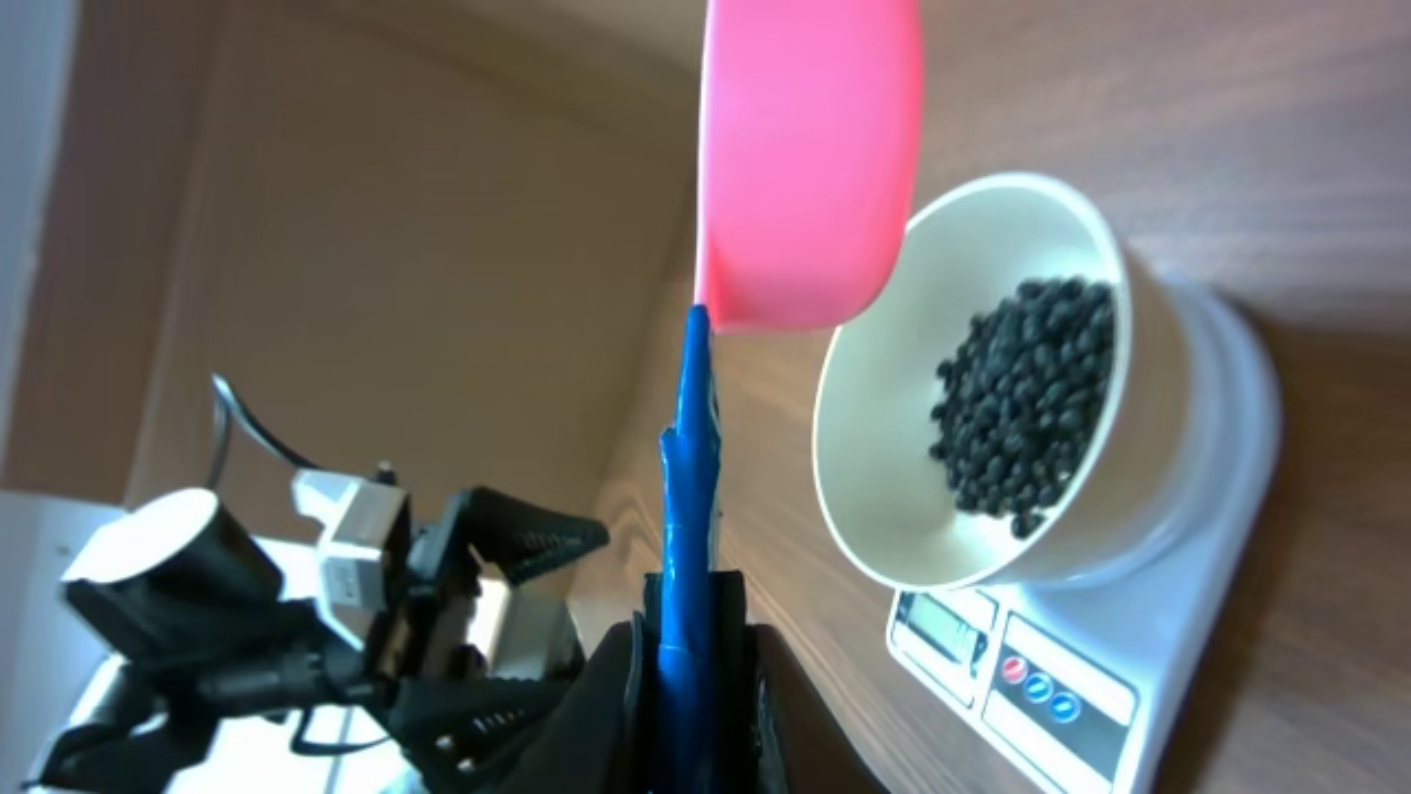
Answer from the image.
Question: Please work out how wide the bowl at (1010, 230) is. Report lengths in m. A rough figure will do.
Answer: That'd be about 0.16 m.

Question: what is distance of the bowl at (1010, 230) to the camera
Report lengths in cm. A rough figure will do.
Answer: The bowl at (1010, 230) sits about 30 cm away.

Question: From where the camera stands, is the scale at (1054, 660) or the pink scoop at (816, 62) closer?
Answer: Going with the pink scoop.

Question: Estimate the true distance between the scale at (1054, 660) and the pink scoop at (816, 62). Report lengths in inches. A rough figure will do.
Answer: Straight line: 11 in.

